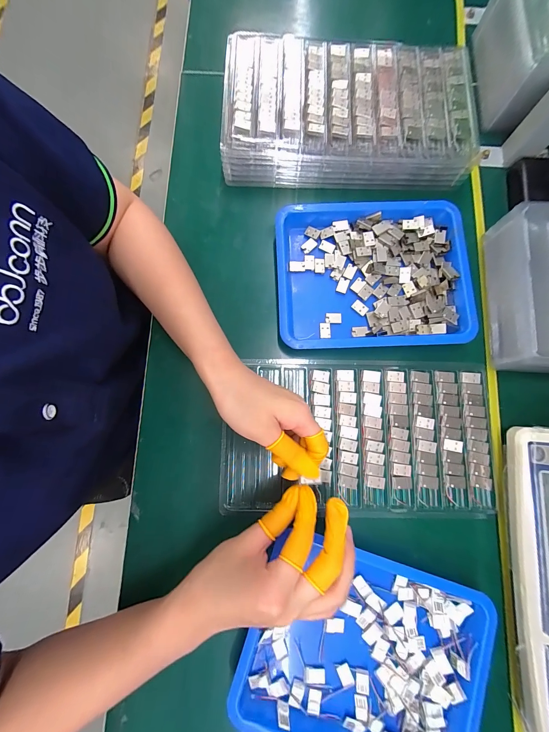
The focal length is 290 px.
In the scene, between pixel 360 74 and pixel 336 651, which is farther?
pixel 360 74

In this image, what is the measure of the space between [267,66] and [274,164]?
0.472 feet

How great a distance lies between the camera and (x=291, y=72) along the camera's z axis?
0.353 meters

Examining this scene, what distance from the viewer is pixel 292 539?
22.0cm

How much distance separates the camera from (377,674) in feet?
0.923

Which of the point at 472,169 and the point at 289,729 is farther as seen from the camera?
the point at 472,169

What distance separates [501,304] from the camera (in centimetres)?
33.3

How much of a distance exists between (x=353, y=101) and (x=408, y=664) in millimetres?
602

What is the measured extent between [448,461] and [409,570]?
4.49 inches

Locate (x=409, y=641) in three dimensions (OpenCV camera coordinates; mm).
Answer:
(130, 267, 284)

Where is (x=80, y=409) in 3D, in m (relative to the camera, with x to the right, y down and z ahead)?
(-0.150, 0.034, 0.227)

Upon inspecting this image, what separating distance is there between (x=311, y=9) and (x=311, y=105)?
0.428 m

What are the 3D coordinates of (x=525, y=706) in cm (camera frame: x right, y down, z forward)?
(22.8, 30.9, 26.7)

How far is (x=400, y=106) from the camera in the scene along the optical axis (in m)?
0.345

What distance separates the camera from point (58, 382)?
0.207 m

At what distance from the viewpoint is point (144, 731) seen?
27.7 cm

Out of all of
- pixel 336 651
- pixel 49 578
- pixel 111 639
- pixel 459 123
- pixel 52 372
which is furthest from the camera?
pixel 49 578

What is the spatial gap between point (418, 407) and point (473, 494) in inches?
4.08

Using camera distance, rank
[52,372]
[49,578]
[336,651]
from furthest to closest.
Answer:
[49,578], [336,651], [52,372]

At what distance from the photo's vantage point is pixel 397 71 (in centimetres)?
35.4

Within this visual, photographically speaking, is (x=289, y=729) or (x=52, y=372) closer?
(x=52, y=372)

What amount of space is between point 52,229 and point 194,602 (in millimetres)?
283

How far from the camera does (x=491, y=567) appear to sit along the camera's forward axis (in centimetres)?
30.1
